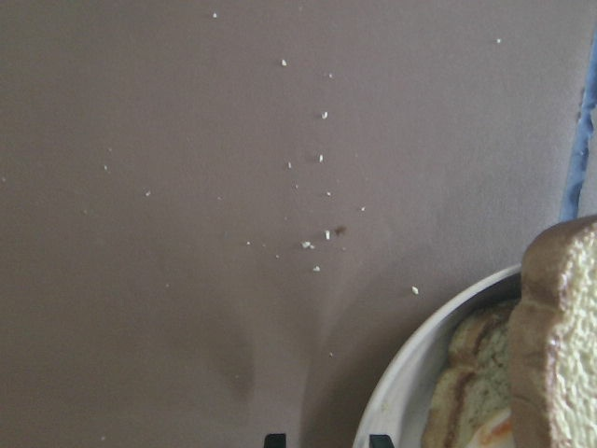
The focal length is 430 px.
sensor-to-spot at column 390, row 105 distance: 8 inches
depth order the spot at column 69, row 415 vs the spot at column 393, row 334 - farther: the spot at column 393, row 334
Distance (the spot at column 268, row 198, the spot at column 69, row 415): 4 inches
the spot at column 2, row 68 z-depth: 6 inches
